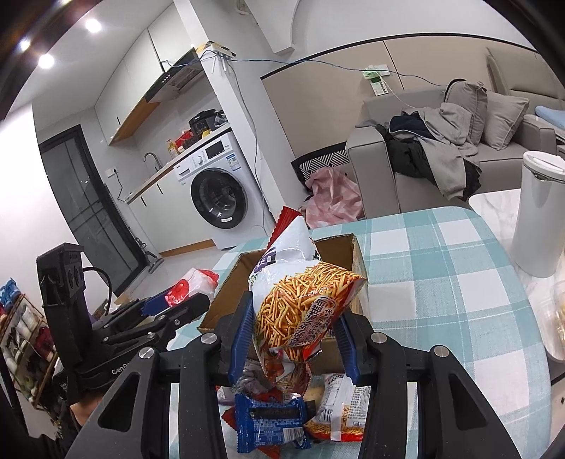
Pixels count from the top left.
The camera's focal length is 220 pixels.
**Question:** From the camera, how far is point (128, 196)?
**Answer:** The camera is 2.23 metres from point (128, 196).

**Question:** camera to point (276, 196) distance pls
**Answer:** 1.80 metres from the camera.

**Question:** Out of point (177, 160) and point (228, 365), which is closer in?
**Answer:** The closer one is point (228, 365).

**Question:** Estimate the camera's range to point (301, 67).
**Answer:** About 1.52 metres.

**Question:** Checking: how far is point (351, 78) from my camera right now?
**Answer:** Looks like 1.47 metres.

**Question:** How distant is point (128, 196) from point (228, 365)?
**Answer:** Around 3.14 metres.

